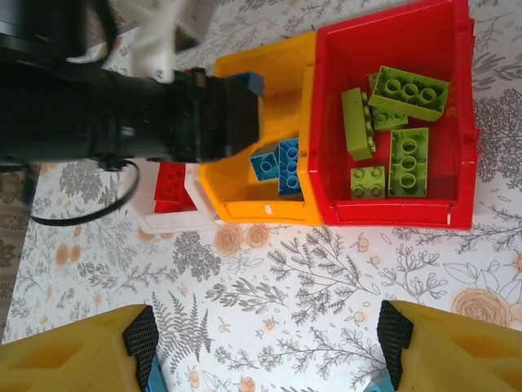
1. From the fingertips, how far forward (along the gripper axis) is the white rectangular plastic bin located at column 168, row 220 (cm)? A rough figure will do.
27 cm
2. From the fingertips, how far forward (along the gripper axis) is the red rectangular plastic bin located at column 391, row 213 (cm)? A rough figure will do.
16 cm
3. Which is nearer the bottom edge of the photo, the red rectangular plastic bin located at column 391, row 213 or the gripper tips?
the gripper tips
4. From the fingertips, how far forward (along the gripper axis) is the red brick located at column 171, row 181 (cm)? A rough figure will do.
30 cm
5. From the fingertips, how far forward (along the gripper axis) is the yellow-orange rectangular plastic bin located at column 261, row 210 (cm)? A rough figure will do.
22 cm
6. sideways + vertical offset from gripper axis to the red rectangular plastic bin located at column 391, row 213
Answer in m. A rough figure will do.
right 0.11 m and down 0.05 m
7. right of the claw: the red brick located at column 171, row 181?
no
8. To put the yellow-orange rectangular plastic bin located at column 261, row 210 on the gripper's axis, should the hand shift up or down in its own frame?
down
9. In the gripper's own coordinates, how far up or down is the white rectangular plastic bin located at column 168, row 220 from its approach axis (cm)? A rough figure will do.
down 12 cm
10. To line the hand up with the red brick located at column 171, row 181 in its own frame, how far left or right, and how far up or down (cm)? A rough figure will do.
left 11 cm and down 8 cm
